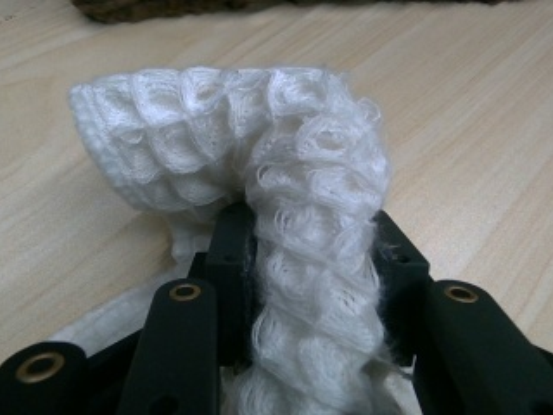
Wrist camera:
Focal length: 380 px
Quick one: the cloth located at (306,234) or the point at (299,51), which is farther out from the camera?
The point at (299,51).

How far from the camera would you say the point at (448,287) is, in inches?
The depth is 2.7 inches.

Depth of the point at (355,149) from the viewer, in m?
Roughly 0.072 meters from the viewpoint.

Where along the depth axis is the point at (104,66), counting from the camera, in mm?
I'd estimate 136 millimeters.

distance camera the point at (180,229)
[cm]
9.9 centimeters, roughly.

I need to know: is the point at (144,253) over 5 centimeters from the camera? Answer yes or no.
yes

